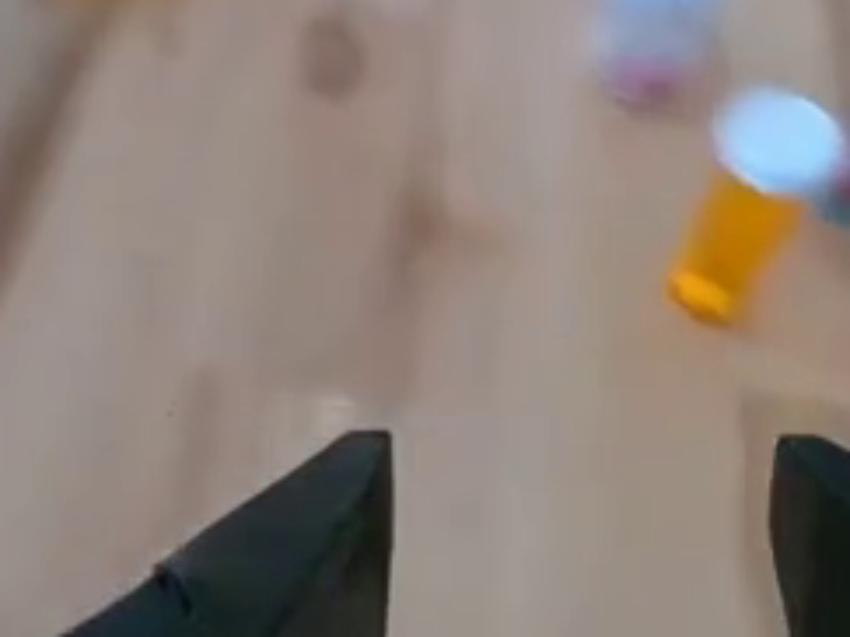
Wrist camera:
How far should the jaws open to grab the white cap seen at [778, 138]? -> 2.9cm
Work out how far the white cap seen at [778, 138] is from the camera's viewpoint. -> 25.6cm
